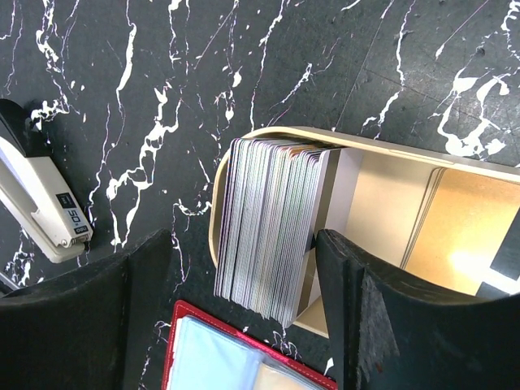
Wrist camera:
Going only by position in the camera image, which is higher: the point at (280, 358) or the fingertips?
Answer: The fingertips
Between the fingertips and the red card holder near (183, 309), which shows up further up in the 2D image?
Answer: The fingertips
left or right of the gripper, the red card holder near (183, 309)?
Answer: Left
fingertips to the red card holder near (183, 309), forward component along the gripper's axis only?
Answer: About 1.5cm
